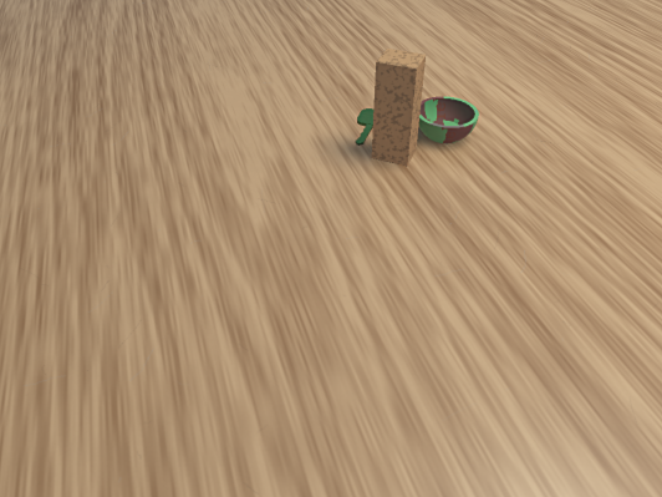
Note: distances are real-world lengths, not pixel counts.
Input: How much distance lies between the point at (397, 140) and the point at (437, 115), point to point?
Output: Approximately 0.076 m.
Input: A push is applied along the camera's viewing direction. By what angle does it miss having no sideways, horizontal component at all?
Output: Approximately 46°.
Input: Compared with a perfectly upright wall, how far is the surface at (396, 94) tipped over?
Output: Approximately 0°.
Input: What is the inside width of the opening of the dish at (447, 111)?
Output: Approximately 0.045 m.
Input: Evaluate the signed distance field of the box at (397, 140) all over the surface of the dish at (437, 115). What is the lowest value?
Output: Approximately 0.012 m.
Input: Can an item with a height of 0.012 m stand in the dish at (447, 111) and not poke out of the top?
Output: Yes.
